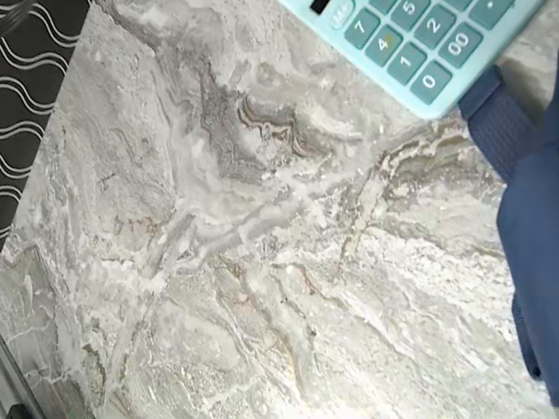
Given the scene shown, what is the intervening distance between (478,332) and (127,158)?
31.2 cm

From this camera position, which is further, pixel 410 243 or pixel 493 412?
pixel 410 243

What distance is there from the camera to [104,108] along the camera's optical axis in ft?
1.517

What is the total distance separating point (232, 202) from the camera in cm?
35.6

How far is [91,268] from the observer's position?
44.0 centimetres

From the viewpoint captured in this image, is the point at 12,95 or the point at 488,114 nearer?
the point at 488,114

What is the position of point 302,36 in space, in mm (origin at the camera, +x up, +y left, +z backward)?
(111, -14, -344)

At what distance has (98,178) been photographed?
45.3 cm

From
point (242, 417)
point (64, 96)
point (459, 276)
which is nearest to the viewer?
point (459, 276)

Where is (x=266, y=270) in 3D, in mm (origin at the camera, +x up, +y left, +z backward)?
(-38, 10, -332)

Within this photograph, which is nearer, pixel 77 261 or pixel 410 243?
pixel 410 243

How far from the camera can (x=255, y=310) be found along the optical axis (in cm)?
33.2

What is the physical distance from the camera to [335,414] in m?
0.291

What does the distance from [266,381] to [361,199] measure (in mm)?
126

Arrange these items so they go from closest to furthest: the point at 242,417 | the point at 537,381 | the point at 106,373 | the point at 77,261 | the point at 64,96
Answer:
the point at 537,381, the point at 242,417, the point at 106,373, the point at 77,261, the point at 64,96

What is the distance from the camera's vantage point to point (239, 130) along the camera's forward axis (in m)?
0.362

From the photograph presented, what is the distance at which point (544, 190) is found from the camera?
0.662ft

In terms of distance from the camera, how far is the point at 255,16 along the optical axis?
14.54 inches

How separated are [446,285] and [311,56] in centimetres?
16.6

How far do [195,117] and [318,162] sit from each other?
12.2cm

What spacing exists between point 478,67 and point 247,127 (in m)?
0.157

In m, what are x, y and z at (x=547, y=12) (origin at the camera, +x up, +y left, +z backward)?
(0.091, -0.133, -0.259)

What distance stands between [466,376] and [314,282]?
98 mm
